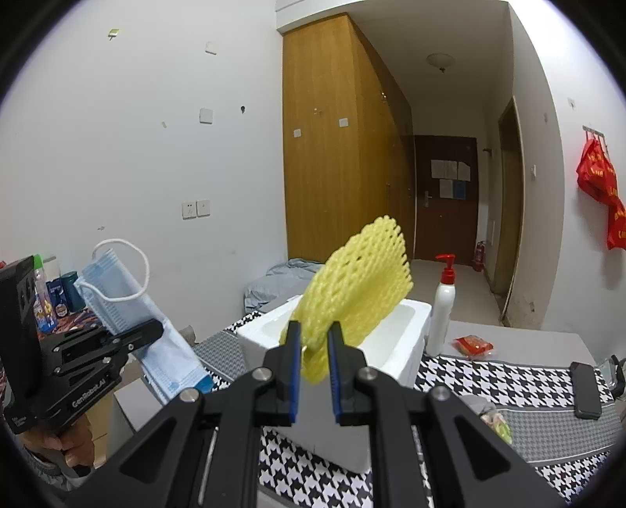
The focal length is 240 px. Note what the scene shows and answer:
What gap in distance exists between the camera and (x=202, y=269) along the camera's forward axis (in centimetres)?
122.0

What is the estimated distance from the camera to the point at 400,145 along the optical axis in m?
2.401

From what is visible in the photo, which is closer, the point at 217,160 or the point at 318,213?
the point at 217,160

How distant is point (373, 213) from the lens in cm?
171.2

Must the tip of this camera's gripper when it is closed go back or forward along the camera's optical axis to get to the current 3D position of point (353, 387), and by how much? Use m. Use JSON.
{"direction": "back", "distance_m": 0.056}

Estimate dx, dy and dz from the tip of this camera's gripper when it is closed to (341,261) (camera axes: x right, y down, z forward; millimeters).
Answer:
(15, -39, 9)

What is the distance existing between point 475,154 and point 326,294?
13.262 feet

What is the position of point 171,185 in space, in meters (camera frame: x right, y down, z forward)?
(-0.697, -0.395, 0.985)

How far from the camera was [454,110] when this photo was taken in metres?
2.729

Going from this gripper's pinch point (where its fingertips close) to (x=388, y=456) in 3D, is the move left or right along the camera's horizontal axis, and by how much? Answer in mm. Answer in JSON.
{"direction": "right", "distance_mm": 17}

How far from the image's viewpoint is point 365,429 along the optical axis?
0.172 meters

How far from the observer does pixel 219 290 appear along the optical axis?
52.73 inches

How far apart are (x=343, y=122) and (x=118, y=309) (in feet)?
5.204

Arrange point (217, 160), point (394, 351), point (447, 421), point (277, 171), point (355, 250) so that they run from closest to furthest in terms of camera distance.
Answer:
1. point (447, 421)
2. point (355, 250)
3. point (394, 351)
4. point (217, 160)
5. point (277, 171)

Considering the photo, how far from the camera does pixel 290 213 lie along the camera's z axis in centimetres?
176.7

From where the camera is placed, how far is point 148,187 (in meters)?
0.879

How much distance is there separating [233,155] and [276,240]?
0.697 meters

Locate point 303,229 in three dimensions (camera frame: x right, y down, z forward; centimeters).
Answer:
(-7.1, -26.5, 174.1)

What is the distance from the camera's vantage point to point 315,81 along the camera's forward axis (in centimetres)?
134.6

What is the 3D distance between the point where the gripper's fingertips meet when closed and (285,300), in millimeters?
594

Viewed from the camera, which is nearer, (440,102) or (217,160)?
(217,160)

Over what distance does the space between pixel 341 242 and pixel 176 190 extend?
108.0cm

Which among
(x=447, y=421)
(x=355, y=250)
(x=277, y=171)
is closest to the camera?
(x=447, y=421)

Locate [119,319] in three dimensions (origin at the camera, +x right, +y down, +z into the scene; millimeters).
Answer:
(-157, 44, 144)

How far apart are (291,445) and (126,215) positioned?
3.552ft

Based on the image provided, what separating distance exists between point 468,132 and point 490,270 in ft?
7.114

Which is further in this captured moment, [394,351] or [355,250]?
[394,351]
